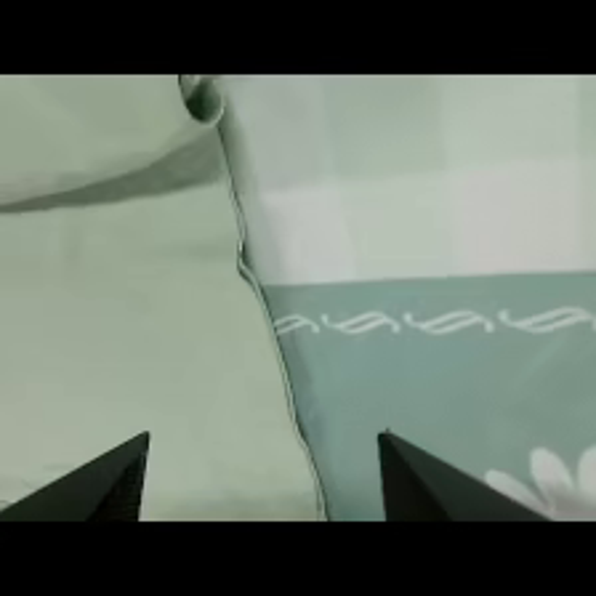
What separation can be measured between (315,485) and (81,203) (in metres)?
0.186

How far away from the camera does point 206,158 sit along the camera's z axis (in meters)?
0.264

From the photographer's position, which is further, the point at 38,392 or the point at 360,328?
the point at 38,392

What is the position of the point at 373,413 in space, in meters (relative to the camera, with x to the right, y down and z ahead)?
(0.052, 0.038, 0.277)

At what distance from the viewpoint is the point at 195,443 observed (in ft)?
1.112

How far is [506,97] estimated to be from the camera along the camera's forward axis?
0.658ft

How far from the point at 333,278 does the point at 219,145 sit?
7.4cm

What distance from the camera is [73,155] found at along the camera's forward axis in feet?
0.974

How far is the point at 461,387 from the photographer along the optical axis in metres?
0.251

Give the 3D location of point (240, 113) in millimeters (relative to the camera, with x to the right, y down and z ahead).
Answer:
(-7, -89, 248)

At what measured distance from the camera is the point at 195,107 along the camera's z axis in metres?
0.254

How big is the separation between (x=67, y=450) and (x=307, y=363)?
0.583 feet

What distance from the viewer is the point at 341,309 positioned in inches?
10.35

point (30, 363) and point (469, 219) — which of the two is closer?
point (469, 219)

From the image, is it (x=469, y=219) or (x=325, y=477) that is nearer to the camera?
(x=469, y=219)

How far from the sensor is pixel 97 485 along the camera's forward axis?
0.151 metres

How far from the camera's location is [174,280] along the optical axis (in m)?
0.301

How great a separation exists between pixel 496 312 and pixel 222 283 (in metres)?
0.122

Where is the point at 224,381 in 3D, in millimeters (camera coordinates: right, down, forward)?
(-17, 26, 313)

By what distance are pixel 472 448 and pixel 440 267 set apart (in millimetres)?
82

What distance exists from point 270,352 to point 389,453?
11.6 cm
